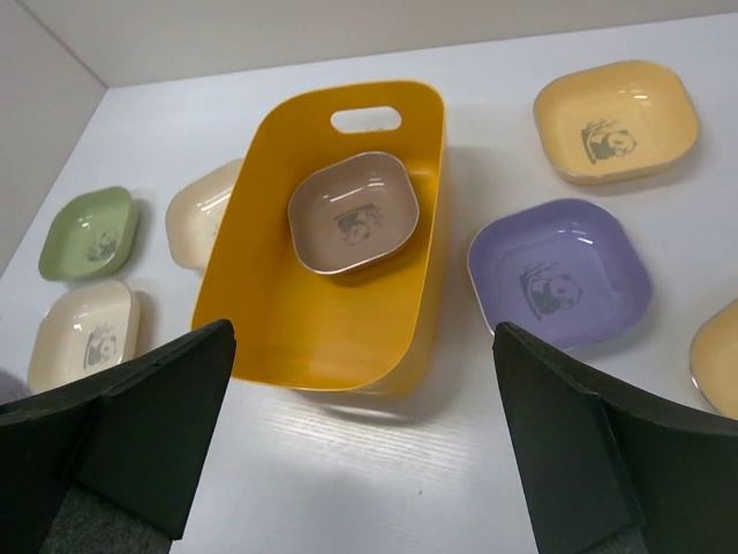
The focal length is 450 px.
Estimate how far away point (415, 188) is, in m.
0.53
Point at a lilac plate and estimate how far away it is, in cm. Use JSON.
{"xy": [557, 270], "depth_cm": 43.8}
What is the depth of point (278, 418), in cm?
45.9
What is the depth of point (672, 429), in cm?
6.2
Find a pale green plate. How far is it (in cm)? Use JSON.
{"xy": [88, 245], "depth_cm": 65.9}
